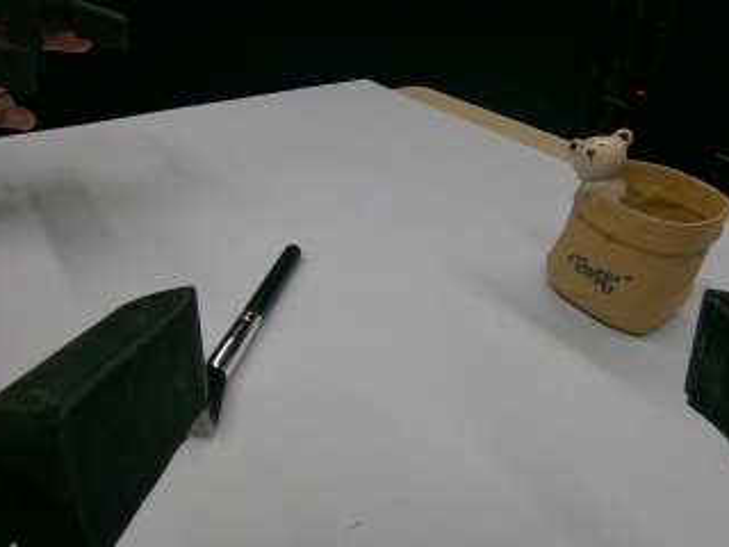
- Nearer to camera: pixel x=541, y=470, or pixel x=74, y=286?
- Pixel x=541, y=470 is nearer.
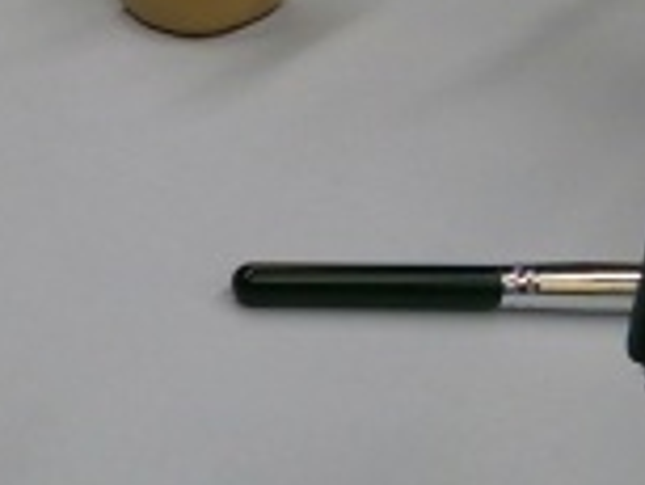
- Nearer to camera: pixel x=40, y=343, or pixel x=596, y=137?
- Pixel x=40, y=343 is nearer.
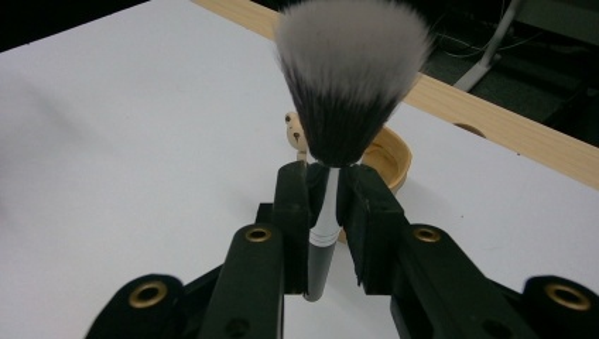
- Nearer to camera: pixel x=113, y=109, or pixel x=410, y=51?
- Pixel x=410, y=51 is nearer.
